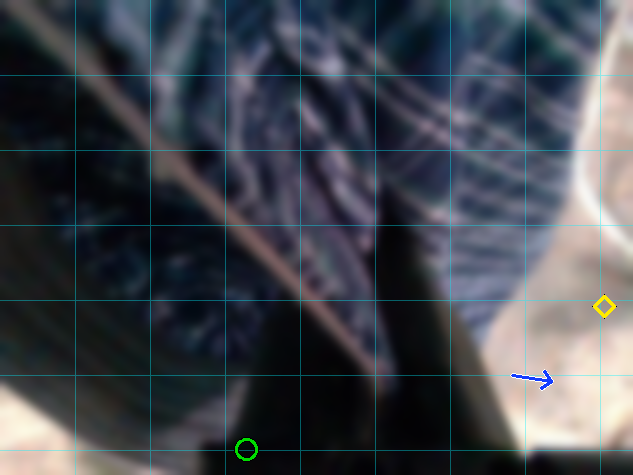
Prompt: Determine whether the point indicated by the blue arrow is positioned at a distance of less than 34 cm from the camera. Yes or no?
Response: No

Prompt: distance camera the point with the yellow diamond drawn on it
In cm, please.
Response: 73.0 cm

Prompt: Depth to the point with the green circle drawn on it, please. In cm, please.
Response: 6.4 cm

